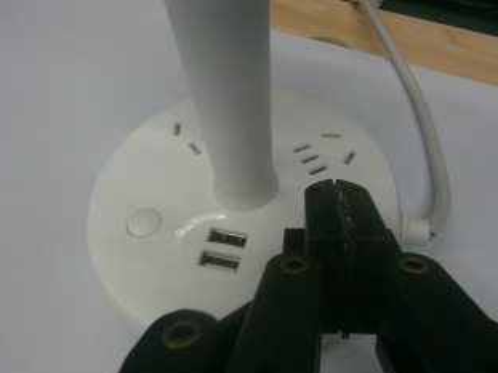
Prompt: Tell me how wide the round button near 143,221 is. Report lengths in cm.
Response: 1.2 centimetres.

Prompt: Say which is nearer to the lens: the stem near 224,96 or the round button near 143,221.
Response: The stem.

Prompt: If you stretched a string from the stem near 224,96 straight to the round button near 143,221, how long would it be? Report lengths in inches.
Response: 2.4 inches.

